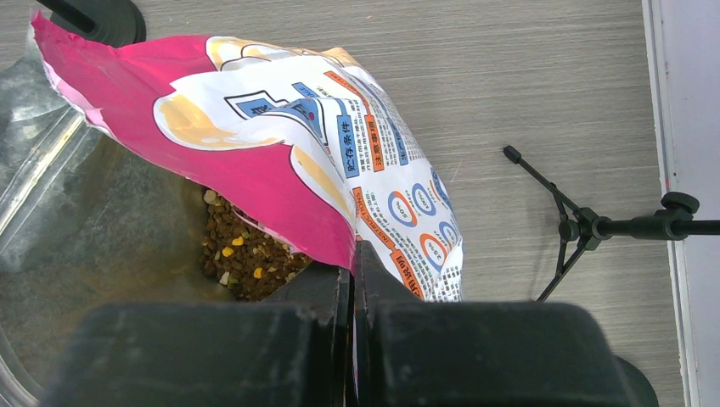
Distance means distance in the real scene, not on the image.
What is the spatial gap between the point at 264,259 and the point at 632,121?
0.461 meters

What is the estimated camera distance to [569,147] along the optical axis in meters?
0.429

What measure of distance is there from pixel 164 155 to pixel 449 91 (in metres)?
0.389

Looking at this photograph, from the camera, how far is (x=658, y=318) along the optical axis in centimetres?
41.5

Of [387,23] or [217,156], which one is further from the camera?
[387,23]

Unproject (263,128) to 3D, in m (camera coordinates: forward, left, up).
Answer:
(0.116, 0.031, 0.024)

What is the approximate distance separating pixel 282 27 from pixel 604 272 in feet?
1.568

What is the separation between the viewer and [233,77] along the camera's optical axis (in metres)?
0.129

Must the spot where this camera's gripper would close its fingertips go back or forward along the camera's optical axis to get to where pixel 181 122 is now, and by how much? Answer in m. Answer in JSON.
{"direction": "back", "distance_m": 0.041}

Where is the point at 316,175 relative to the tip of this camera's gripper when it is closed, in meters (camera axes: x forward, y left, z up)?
(-0.035, 0.011, 0.026)

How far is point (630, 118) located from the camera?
0.430m

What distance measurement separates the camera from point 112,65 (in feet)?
0.369

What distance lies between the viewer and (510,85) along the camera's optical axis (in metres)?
0.435

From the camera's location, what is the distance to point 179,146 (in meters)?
0.104

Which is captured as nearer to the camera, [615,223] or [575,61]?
[615,223]

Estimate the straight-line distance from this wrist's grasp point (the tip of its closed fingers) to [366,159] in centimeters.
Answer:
3.7

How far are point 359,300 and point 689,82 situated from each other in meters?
0.522

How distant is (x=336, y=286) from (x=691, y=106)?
51.3cm

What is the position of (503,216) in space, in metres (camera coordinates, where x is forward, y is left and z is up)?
(0.425, -0.164, -0.014)

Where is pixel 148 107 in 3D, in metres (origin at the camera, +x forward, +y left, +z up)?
(0.108, 0.063, 0.029)

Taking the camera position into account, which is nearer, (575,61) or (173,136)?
(173,136)

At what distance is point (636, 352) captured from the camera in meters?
0.413

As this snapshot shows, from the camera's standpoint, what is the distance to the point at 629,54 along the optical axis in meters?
0.435

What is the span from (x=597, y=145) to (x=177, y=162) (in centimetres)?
46.7

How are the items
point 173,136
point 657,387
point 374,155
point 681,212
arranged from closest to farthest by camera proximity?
point 173,136, point 374,155, point 681,212, point 657,387

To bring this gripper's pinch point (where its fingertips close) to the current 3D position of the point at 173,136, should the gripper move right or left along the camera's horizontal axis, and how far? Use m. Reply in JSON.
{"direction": "left", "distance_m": 0.051}

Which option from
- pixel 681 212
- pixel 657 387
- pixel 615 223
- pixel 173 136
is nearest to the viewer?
pixel 173 136
